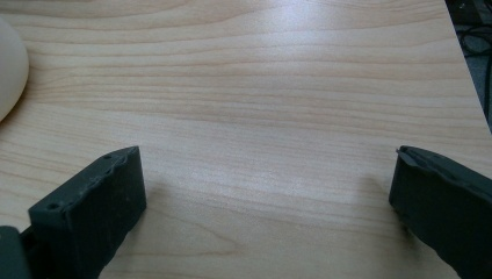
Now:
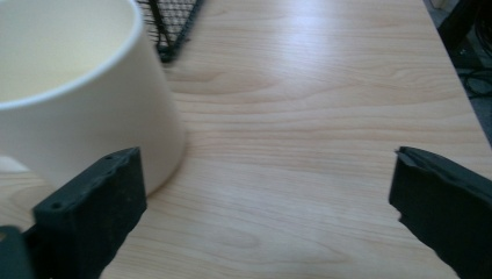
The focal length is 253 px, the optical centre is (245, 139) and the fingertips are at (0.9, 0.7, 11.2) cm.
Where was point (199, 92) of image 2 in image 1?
[74, 15]
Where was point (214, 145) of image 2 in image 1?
[77, 86]
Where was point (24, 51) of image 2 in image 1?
out of view
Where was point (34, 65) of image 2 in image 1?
out of view
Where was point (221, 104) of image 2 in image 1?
[101, 30]
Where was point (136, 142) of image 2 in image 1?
out of view
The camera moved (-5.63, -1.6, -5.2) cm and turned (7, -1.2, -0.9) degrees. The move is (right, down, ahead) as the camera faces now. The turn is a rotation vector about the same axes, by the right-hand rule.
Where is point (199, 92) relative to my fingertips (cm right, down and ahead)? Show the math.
In image 1: (74, 15)
Lens distortion: small
Without the rotation = (74, 15) rotated by (-7, 1.2, 0.9) degrees = (91, 50)
Disparity in x = 91 − 199 = -108 px
Pixels from centre = 91 − 245 = -154 px
Depth = (focal length × move right − pixels from centre × move ahead) / disparity = (253 × (-5.63) − (-154) × (-5.2)) / (-108) = (-1424.39 − 800.8) / (-108) = -2225.19 / (-108) = 20.6 cm
Right of the camera = (x − centre x) × depth / focal length = (199 − 245) × 20.6 / 253 = -3.7 cm
Down from the camera = (y − centre y) × depth / focal length = (92 − 139) × 20.6 / 253 = -3.8 cm
From the fingertips = (right, down, depth) − fingertips = (-3.7, -3.8, 20.6) − (0.9, 0.7, 11.2) = (-4.6, -4.5, 9.4) cm
If I closed now, would that point be between the fingertips? no
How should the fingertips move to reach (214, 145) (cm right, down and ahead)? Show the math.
In image 1: (77, 86)
Lens distortion: small
Without the rotation = (77, 86) rotated by (-7, 1.2, 0.9) degrees = (88, 116)
Disparity in x = 88 − 214 = -126 px
Pixels from centre = 88 − 245 = -157 px
Depth = (focal length × move right − pixels from centre × move ahead) / disparity = (253 × (-5.63) − (-157) × (-5.2)) / (-126) = (-1424.39 − 816.4) / (-126) = -2240.79 / (-126) = 17.8 cm
Right of the camera = (x − centre x) × depth / focal length = (214 − 245) × 17.8 / 253 = -2.2 cm
Down from the camera = (y − centre y) × depth / focal length = (145 − 139) × 17.8 / 253 = 0.4 cm
From the fingertips = (right, down, depth) − fingertips = (-2.2, 0.4, 17.8) − (0.9, 0.7, 11.2) = (-3.1, -0.3, 6.6) cm
If I closed now, would that point be between the fingertips? no
